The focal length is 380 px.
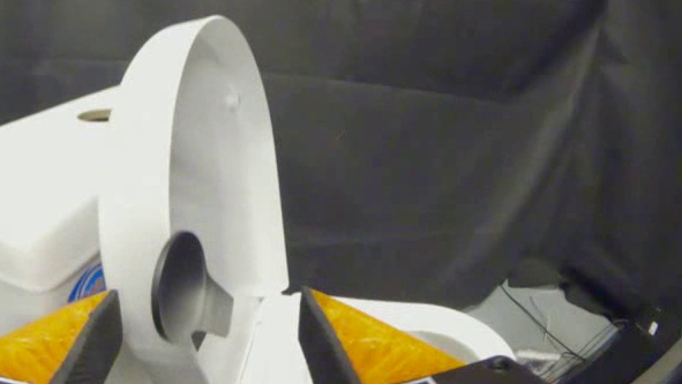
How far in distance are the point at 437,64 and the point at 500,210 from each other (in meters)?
0.51

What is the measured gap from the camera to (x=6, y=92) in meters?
0.38

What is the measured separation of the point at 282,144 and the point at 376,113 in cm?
19.1

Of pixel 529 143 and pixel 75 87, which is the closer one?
pixel 75 87

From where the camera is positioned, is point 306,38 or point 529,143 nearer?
point 306,38

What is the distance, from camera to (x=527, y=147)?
3.074 feet

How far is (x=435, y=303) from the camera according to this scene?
41.15 inches

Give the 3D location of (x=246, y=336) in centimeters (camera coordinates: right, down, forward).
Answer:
(-9.8, 19.6, 40.5)

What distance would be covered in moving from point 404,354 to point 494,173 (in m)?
0.90

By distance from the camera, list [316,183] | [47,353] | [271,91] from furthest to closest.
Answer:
[316,183], [271,91], [47,353]

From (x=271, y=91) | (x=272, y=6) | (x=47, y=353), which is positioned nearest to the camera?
(x=47, y=353)

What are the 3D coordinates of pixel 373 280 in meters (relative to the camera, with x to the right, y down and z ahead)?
(0.088, 0.245, 0.900)

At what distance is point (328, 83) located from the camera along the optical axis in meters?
0.63

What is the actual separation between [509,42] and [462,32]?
0.15 metres

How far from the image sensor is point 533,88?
854 mm

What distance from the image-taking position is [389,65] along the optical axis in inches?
25.80

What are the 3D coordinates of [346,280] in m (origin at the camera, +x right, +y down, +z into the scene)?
(0.022, 0.236, 0.866)

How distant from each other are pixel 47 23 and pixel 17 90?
0.427 ft

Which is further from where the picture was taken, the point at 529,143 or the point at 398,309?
the point at 529,143

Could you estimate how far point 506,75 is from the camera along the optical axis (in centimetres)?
78.4

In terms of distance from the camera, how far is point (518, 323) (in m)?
1.05

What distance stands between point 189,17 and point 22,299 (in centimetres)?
52.3

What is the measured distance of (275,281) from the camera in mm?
506
